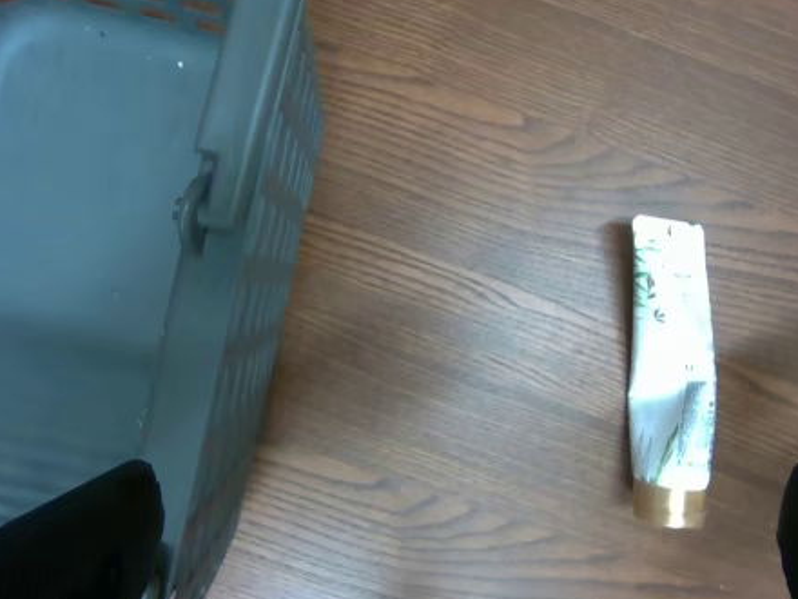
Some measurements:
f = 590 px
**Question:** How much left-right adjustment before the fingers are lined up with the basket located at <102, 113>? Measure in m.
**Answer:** Left: 0.249 m

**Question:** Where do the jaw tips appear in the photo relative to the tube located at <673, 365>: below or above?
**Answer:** Below

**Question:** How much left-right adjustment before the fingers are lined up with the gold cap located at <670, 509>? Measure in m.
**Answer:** Right: 0.139 m

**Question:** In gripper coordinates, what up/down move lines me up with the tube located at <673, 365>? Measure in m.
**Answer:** Down: 0.153 m

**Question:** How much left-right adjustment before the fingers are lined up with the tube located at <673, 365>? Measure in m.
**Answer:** Right: 0.145 m

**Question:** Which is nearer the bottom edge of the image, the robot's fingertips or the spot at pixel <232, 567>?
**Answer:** The spot at pixel <232, 567>

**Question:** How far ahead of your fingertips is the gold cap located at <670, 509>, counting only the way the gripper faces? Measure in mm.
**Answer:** 216 mm

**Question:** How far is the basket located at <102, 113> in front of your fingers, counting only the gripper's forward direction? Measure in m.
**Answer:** 0.345 m

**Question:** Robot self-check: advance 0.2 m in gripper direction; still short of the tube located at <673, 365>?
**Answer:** Yes

